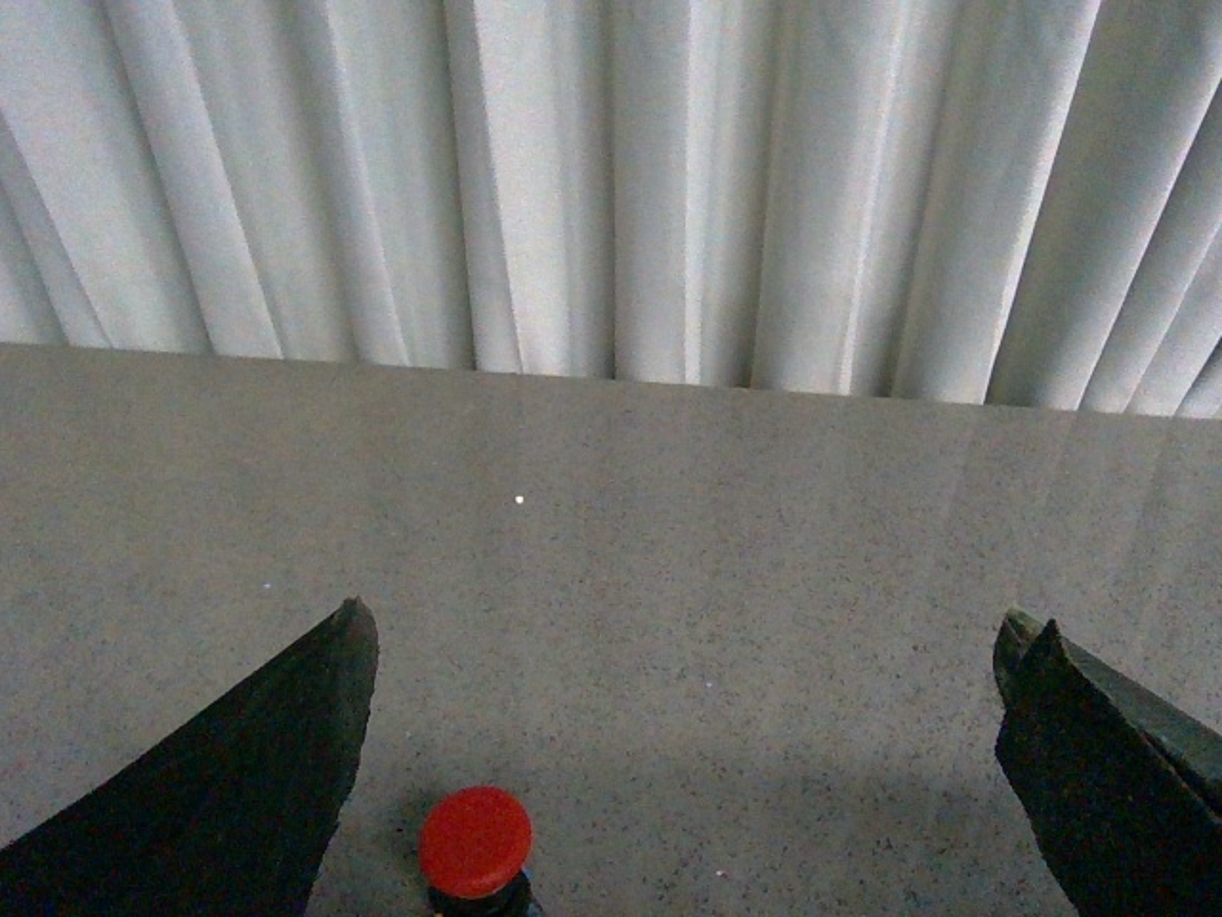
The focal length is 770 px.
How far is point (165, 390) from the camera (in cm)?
70.7
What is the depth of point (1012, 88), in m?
0.532
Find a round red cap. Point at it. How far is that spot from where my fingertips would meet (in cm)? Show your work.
Where the fingertips would meet: at (677, 630), depth ≈ 10.2 cm
Round red cap: at (478, 841), depth ≈ 25.2 cm
Ahead = object depth − fingertip depth = 25.2 − 10.2 = 15.0 cm
Right of the fingertips ≈ -5.3 cm
Down from the fingertips ≈ 10.2 cm
Straight-line distance = √(ahead² + right² + down²) = √(15.0² + (-5.3)² + 10.2²) = 18.9 cm
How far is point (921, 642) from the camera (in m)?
0.430
